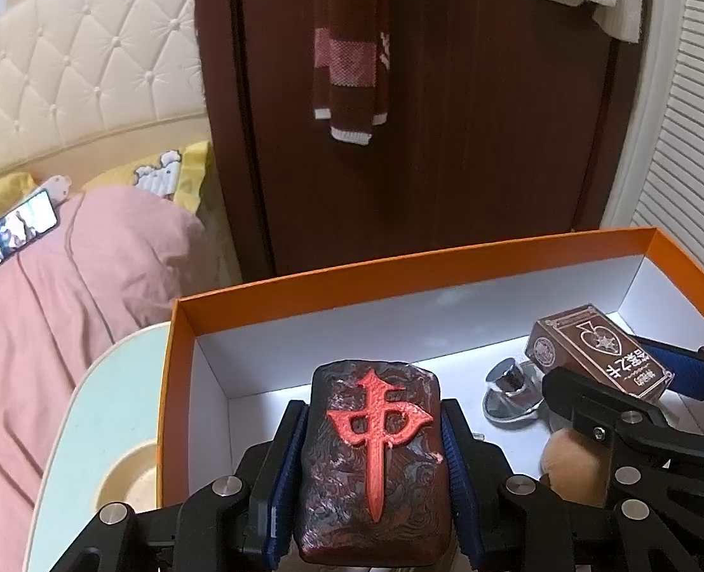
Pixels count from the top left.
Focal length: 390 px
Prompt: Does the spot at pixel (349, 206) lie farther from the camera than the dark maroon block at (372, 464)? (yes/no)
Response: Yes.

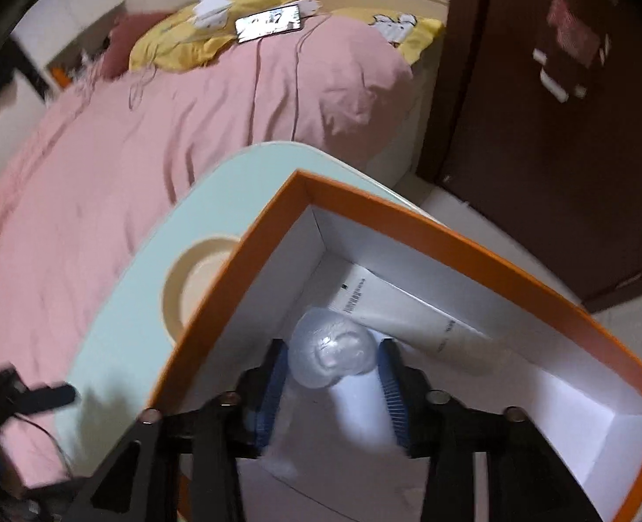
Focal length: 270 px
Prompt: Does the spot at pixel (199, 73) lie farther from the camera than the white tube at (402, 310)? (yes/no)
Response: Yes.

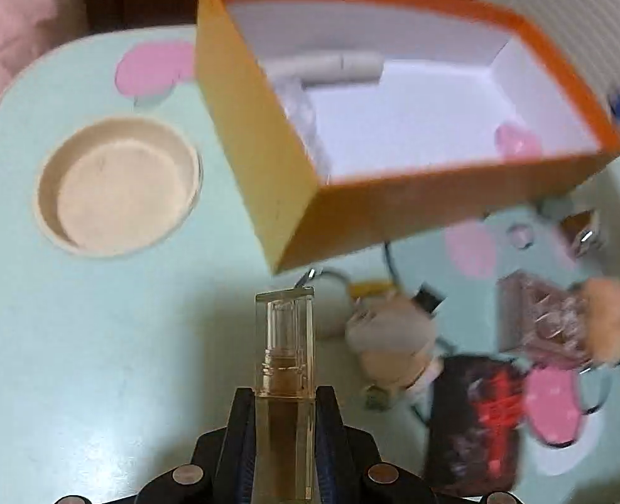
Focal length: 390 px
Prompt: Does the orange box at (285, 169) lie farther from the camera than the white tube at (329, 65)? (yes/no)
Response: No.

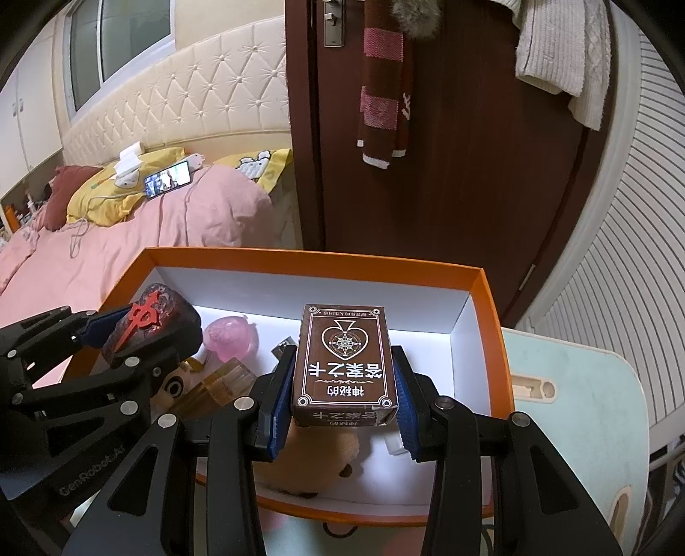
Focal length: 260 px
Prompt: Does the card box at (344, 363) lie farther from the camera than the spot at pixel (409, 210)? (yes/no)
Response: No.

